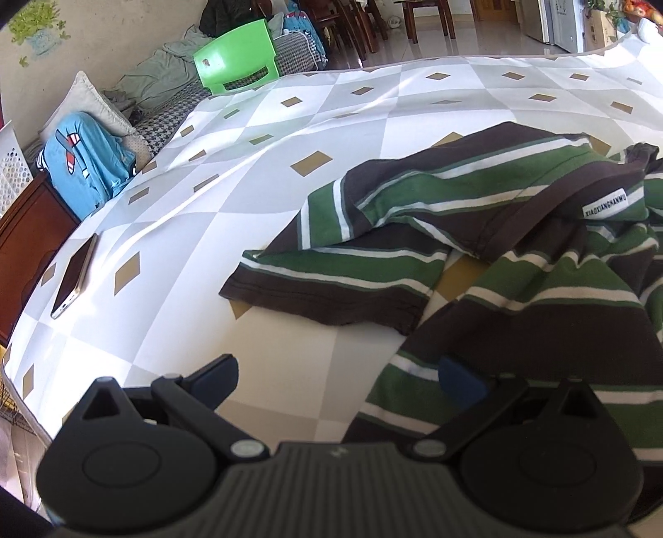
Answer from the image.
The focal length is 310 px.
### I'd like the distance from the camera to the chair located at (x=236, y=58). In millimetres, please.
Depth: 727 mm.

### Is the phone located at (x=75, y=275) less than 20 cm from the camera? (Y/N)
N.

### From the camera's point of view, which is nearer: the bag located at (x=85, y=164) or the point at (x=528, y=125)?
the point at (x=528, y=125)

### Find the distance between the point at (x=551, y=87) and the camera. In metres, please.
The camera is 0.382 m from the point at (x=551, y=87).

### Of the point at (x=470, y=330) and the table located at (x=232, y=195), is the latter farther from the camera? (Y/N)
Y.

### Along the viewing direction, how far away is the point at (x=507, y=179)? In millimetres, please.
It's 172 mm away.

